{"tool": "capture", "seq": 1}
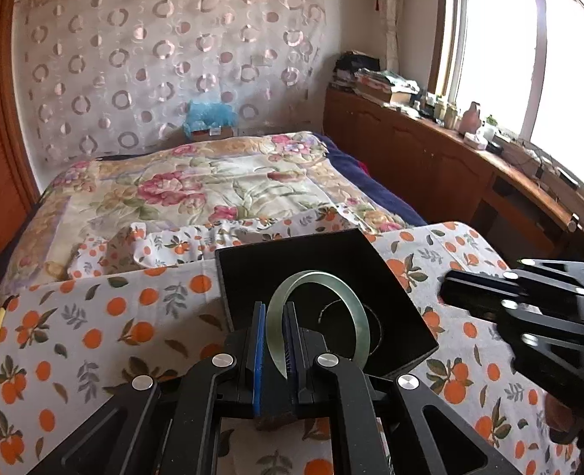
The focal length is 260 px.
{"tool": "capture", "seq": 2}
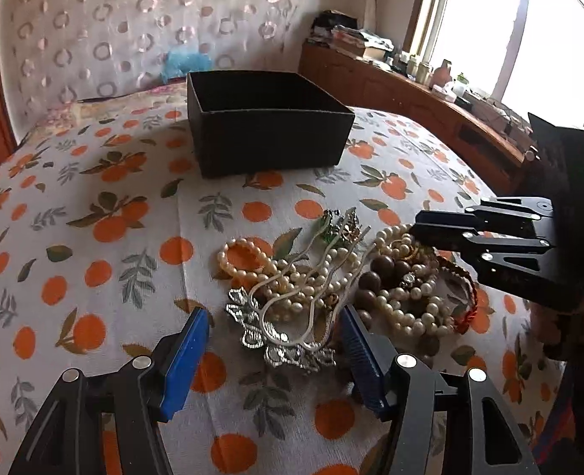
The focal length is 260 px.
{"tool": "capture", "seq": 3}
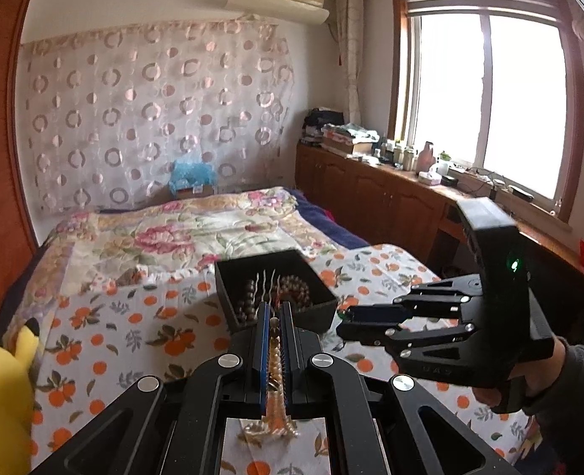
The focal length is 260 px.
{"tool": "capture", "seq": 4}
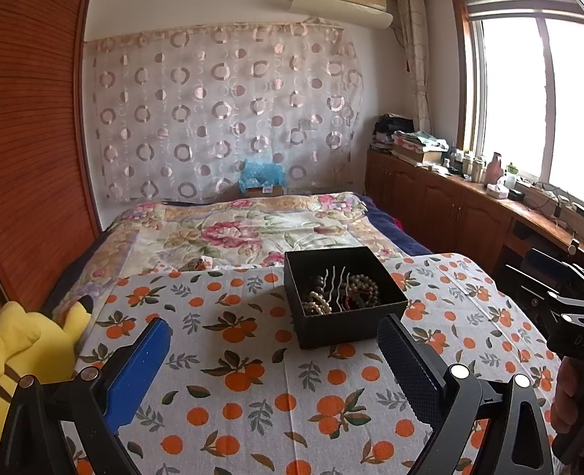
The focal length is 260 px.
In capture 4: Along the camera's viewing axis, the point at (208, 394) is 218 millimetres out.
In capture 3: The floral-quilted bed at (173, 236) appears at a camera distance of 1084 millimetres.
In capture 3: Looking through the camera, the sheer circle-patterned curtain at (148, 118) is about 1614 millimetres away.
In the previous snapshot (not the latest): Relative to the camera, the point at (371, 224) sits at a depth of 1745 millimetres.
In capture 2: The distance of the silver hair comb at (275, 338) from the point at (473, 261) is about 139 millimetres.
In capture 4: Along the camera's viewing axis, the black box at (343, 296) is 339 millimetres out.
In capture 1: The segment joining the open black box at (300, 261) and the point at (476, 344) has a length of 209 millimetres.
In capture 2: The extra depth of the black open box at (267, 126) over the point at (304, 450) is 89 millimetres.
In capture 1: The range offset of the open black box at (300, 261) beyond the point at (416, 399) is 162 millimetres.
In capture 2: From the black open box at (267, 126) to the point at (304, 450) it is 200 millimetres.
